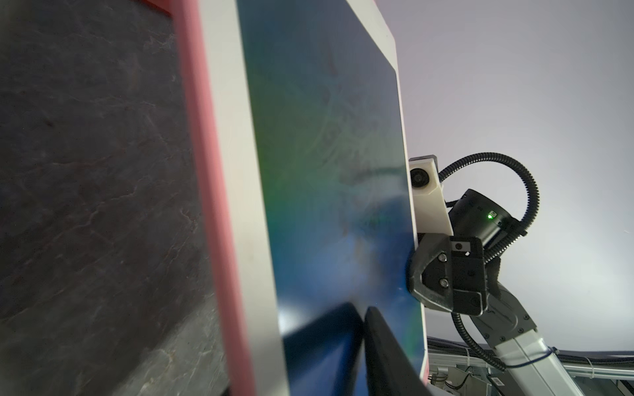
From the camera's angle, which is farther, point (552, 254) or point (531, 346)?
point (552, 254)

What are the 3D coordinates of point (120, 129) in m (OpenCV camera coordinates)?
(-0.120, -0.037, 0.134)

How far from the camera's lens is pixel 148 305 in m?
0.14

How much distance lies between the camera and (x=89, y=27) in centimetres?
12.3

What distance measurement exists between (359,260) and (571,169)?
0.68 meters

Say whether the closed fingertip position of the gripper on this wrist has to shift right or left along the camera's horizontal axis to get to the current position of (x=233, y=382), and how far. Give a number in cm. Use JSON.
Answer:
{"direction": "left", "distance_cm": 1.9}

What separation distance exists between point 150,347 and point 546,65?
73.3cm

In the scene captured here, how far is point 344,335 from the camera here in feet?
0.26

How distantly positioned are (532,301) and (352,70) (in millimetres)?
794

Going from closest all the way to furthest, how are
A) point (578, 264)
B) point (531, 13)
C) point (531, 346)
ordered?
point (531, 346) < point (531, 13) < point (578, 264)

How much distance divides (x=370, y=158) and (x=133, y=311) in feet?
0.53

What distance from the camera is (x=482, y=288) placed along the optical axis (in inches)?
6.83

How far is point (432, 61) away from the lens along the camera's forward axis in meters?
0.49

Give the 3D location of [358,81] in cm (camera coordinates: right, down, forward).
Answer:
(1.7, -4.8, 10.1)

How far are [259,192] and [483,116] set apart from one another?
0.61 meters

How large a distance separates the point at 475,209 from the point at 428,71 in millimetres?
373

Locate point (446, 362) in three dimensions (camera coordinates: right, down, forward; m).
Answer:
(0.360, 0.444, 0.631)

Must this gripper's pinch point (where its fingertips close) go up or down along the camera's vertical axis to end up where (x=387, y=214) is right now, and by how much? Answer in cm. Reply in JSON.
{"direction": "up", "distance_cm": 4.1}

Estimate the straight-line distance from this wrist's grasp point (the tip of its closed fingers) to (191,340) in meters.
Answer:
0.14

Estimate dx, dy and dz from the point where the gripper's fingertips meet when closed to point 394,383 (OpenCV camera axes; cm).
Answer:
(2.0, -0.4, -3.7)

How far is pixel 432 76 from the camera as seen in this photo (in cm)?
49.7

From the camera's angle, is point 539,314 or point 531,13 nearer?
point 531,13

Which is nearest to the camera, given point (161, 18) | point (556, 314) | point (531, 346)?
point (161, 18)

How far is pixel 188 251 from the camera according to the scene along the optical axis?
0.17 meters

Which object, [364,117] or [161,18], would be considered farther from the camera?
[161,18]

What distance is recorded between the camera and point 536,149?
0.50 metres

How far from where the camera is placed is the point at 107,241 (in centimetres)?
12.4
